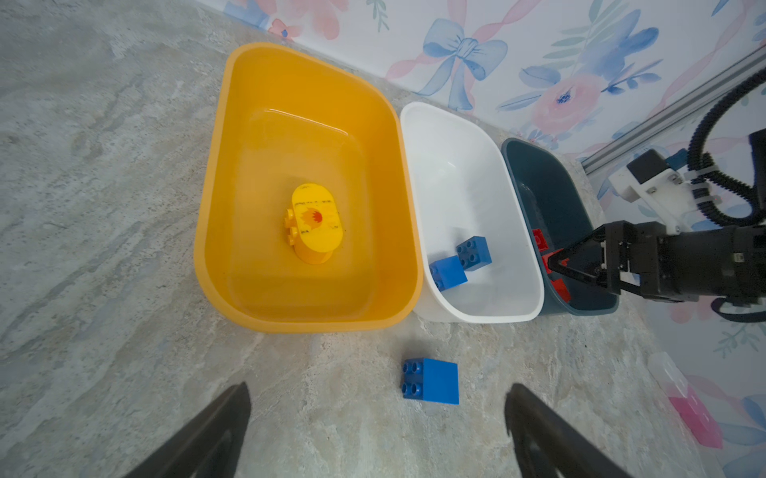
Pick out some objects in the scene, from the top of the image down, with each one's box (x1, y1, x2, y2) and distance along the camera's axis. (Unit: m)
- yellow plastic bin: [194, 43, 423, 333], 0.298 m
- white plastic bin: [401, 102, 544, 323], 0.397 m
- dark teal plastic bin: [501, 139, 618, 316], 0.454 m
- yellow toy block: [284, 183, 343, 264], 0.231 m
- blue toy block: [456, 236, 492, 271], 0.318 m
- blue toy block: [429, 256, 467, 291], 0.305 m
- blue toy block: [401, 358, 459, 405], 0.229 m

